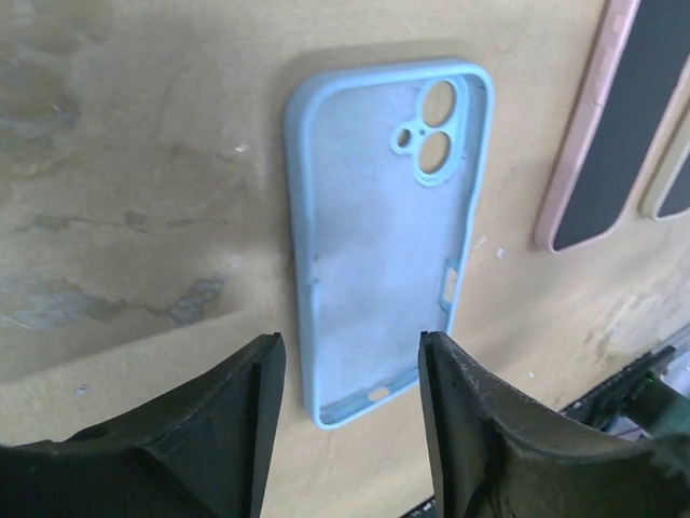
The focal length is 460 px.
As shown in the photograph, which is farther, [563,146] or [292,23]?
[563,146]

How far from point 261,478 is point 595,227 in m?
0.23

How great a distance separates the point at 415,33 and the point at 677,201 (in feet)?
0.90

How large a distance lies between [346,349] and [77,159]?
0.414 ft

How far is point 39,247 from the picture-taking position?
11.6 centimetres

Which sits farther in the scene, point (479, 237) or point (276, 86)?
point (479, 237)

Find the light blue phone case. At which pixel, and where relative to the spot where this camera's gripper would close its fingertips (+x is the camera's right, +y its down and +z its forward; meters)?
(383,239), offset (0.012, -0.034, 0.032)

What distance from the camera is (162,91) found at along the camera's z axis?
0.11 meters

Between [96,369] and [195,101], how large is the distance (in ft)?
0.28

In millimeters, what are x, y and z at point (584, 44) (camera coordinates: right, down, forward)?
(103, -91, 190)

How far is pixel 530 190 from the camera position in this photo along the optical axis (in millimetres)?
223

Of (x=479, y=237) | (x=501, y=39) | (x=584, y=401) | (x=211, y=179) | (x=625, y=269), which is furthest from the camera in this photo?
(x=584, y=401)

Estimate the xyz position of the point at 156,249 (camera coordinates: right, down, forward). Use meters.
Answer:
(-0.052, -0.002, 0.133)

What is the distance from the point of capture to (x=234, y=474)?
0.310ft

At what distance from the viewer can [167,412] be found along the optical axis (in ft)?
0.28

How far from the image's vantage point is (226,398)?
0.09 meters

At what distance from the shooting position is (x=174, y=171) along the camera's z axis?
0.408ft

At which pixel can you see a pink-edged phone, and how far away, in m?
(620, 120), 0.214 m

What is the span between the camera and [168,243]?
134 mm
